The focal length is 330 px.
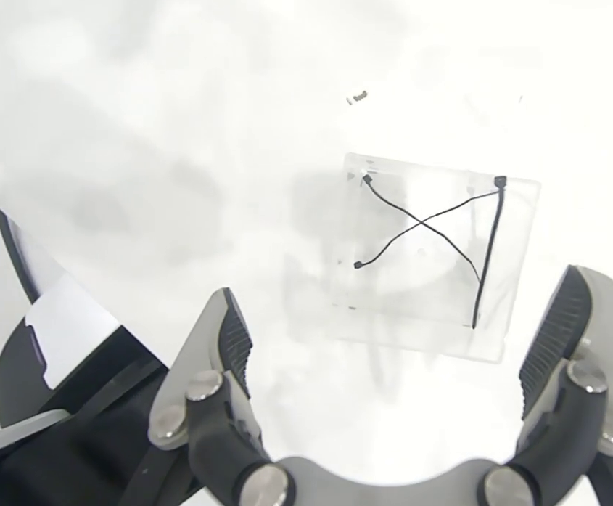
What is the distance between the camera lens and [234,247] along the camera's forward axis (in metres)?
0.223

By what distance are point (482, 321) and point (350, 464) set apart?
141 millimetres

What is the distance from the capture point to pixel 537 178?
0.160m

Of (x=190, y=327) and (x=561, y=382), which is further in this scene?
(x=190, y=327)

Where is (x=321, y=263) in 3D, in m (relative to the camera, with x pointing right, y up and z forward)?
(0.012, -0.007, 0.208)

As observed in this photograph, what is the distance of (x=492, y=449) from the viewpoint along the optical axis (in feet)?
0.626

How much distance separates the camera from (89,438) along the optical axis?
0.535 m

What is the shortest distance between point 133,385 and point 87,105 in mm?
518

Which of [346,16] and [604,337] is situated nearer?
[604,337]

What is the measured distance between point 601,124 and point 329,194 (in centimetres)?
16.0

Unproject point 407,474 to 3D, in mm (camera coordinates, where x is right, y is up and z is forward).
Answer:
(71, -158, 212)

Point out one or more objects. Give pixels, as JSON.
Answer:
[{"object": "clear square tray", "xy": [400, 306]}]

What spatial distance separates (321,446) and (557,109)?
264 millimetres

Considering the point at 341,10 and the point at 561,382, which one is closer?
the point at 561,382

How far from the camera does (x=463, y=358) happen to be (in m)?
0.188

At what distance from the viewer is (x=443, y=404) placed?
19.7cm

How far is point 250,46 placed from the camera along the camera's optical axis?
199 millimetres

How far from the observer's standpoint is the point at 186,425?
0.283ft
